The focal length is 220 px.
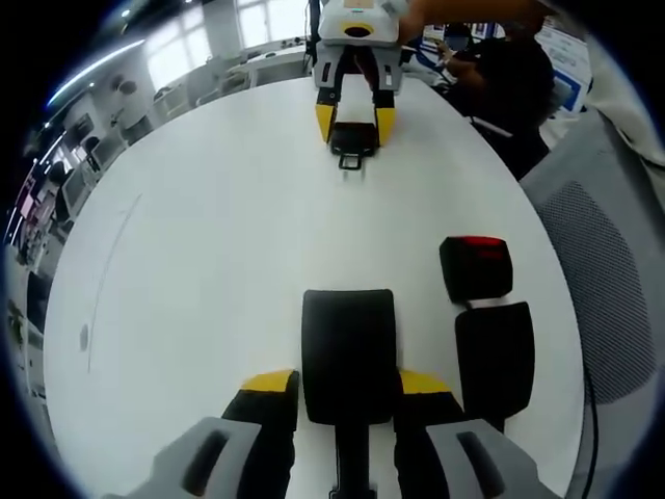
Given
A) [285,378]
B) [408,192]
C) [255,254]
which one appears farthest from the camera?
[408,192]

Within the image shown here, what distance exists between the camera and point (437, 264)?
158 mm

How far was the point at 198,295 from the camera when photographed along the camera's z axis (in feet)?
0.499

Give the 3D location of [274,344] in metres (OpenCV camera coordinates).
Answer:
(-0.044, 0.053, 0.135)

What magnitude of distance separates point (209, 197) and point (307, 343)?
198mm

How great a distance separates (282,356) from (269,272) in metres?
0.062

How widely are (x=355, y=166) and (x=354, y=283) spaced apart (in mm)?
128

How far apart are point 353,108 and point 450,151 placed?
0.174m

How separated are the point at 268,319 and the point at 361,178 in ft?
0.504

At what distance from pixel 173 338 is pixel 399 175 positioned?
0.258m

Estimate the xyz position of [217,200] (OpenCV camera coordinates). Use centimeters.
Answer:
(-13.2, -6.9, 20.2)

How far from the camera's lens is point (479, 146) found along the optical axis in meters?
0.247

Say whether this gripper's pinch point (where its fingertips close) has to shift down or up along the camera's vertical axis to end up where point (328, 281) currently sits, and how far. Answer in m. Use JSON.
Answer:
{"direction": "up", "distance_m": 0.047}

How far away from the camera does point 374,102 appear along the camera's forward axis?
0.642 ft

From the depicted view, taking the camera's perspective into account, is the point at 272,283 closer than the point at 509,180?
Yes

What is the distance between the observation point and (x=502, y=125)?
49.1cm

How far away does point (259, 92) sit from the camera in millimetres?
405

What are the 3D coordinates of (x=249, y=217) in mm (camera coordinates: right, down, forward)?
(-84, -43, 186)

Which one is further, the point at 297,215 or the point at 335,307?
the point at 297,215

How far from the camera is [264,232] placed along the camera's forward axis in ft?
0.582

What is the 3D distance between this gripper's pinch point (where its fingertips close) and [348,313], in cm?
3.3

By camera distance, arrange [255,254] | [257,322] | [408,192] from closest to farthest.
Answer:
[257,322]
[255,254]
[408,192]

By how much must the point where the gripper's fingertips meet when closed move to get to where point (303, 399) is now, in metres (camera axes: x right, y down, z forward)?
(-0.027, 0.025, 0.003)

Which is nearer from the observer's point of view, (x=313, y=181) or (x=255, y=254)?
(x=255, y=254)

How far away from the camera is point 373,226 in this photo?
0.580 ft

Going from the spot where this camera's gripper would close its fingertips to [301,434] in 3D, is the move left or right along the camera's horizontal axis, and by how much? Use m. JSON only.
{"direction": "left", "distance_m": 0.029}

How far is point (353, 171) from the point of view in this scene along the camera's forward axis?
0.210 metres
